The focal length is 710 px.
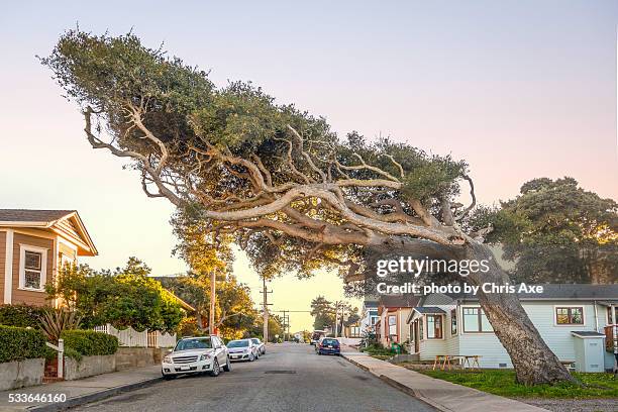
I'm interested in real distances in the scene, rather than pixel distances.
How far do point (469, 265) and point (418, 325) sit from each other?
82.1ft

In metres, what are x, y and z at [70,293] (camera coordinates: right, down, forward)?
(-9.13, 3.34, 27.12)

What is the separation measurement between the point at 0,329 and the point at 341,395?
8.62 m

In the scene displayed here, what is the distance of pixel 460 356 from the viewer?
34.5 metres

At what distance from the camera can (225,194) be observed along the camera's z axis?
25.0 meters

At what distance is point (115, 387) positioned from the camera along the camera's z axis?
65.1 ft

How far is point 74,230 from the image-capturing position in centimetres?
3222

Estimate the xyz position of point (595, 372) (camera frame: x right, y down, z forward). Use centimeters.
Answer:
(1309, 760, 3247)

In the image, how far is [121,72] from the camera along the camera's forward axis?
20.9 meters

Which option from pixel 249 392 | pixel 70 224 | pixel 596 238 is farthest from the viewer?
pixel 596 238

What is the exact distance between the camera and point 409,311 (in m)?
57.7

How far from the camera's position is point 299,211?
83.5ft

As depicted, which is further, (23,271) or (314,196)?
(23,271)

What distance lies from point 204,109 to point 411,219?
26.7 ft

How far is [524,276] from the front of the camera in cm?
5062

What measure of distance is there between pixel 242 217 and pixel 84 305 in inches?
341

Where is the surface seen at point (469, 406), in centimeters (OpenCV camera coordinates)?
(357, 447, 1584)

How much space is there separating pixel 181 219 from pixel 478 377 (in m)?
12.2

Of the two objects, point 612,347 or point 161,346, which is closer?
point 612,347

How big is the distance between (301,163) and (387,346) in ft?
149

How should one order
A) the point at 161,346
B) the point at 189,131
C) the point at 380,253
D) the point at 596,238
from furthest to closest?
the point at 596,238 → the point at 161,346 → the point at 380,253 → the point at 189,131

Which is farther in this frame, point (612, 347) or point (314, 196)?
point (612, 347)

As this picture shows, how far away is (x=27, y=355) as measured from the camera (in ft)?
61.3
